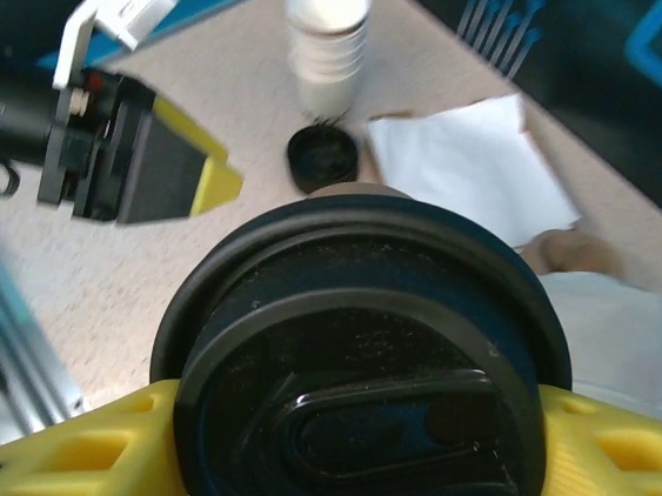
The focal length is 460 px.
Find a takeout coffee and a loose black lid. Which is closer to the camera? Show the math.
Takeout coffee: at (358, 306), depth ≈ 7.4 cm
Loose black lid: at (322, 158), depth ≈ 57.7 cm
Depths: 7.4 < 57.7
Closer to the camera: takeout coffee
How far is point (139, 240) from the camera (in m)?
0.552
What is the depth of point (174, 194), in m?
0.240
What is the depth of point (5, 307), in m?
0.507
